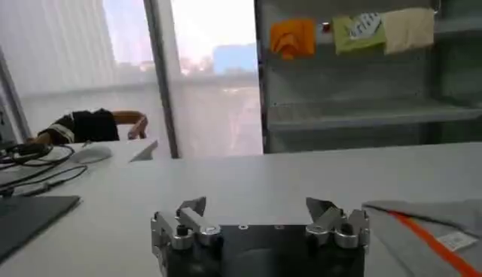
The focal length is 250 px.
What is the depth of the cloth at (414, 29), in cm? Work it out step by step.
Real span ≈ 18.7 cm
Edges: (385, 32), (434, 27)
Apparent span = √((434 − 385)² + (32 − 27)²) = 49 px
Depth = focal length × real span ÷ apparent span = 250 × 18.7 ÷ 49 = 95.4 cm
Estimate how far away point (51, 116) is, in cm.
193.7
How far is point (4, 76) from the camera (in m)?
1.846
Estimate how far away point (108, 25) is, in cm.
168.9
